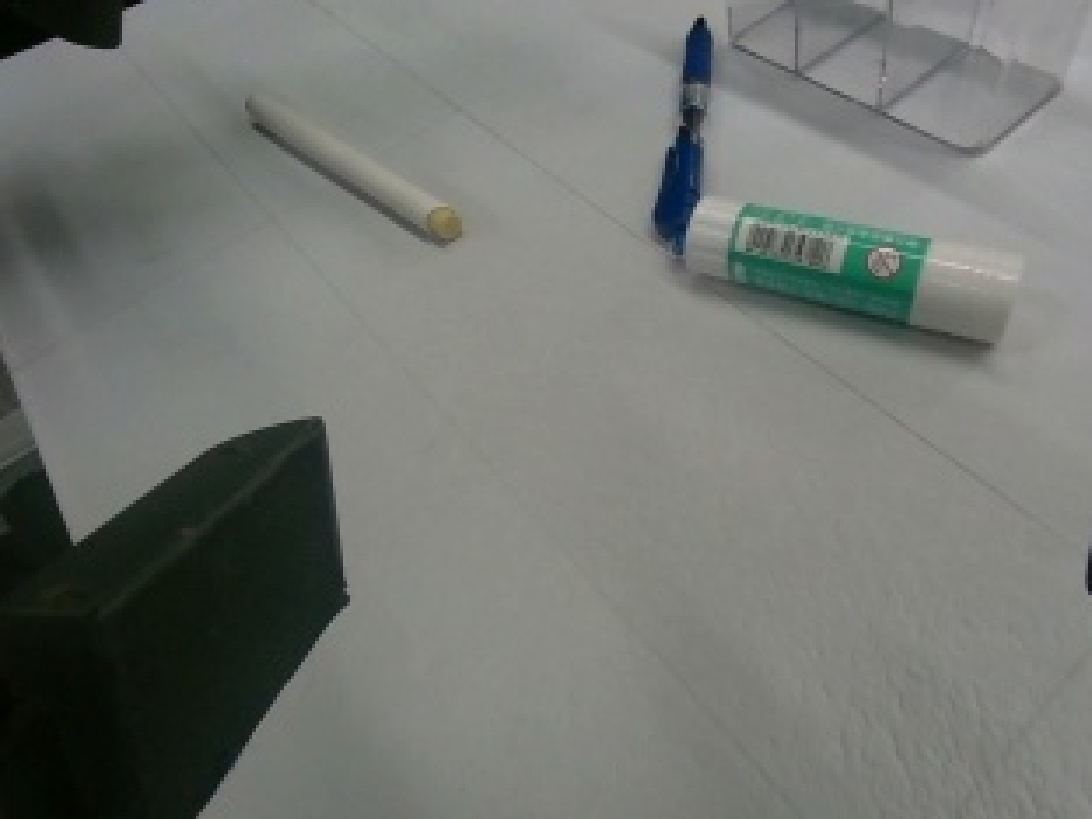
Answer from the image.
Question: longest dimension the green label @ <820, 260>
1. 12.6 cm 2. 19.4 cm 3. 5.4 cm 4. 8.2 cm
Answer: 3. 5.4 cm

Question: longest dimension the small bottle @ <929, 285>
1. 6.2 cm 2. 9.5 cm 3. 14.5 cm
Answer: 2. 9.5 cm

Question: From this photo, how wide is the small bottle @ <929, 285>?
1. 3.8 cm 2. 2.3 cm
Answer: 2. 2.3 cm

Question: How wide is the green label @ <820, 260>, so I know how far to open the claw?
1. 1.2 cm 2. 9.5 cm 3. 2.3 cm 4. 4.7 cm
Answer: 3. 2.3 cm

Question: Please compute the straight-line distance between the small bottle @ <929, 285> and the blue pen @ <677, 197>.
1. 14.3 cm 2. 6.2 cm 3. 4.1 cm 4. 9.4 cm
Answer: 4. 9.4 cm

Question: What depth would a depth sensor at the camera report for the blue pen @ <677, 197>?
1. 51.6 cm 2. 13.6 cm 3. 26.5 cm 4. 100.6 cm
Answer: 3. 26.5 cm

